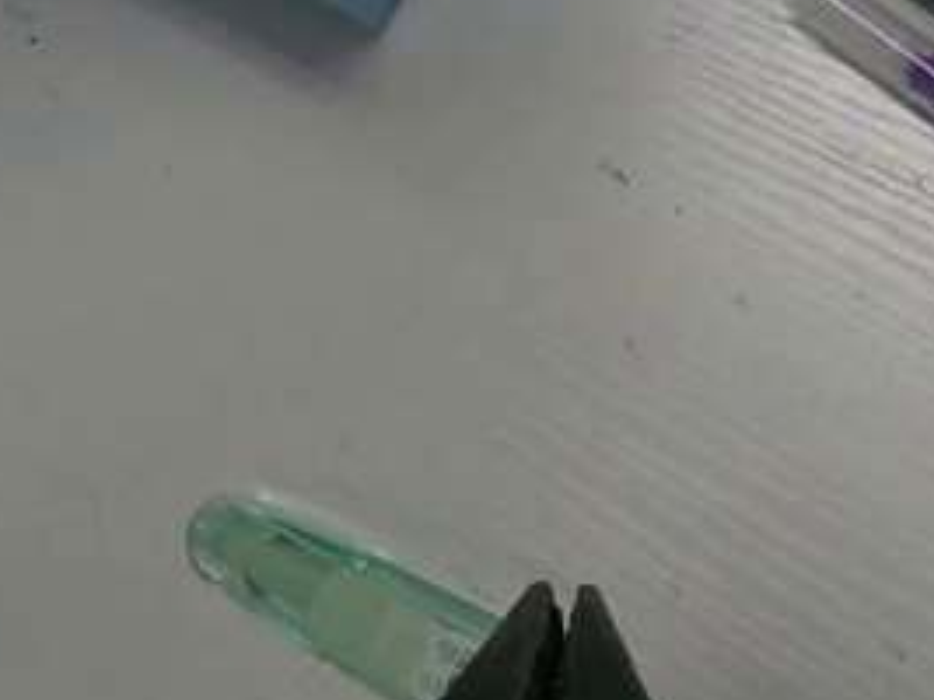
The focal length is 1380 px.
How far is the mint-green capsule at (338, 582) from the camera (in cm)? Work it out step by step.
Physical span ≈ 2.7 cm
Opposite edges: (303, 645), (365, 536)
Apparent span = √((365 − 303)² + (645 − 536)²) = 125 px
Depth = focal length × physical span ÷ apparent span = 1380 × 2.7 ÷ 125 = 29.8 cm
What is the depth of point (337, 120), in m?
0.308
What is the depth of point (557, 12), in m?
0.294
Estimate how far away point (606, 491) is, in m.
0.289
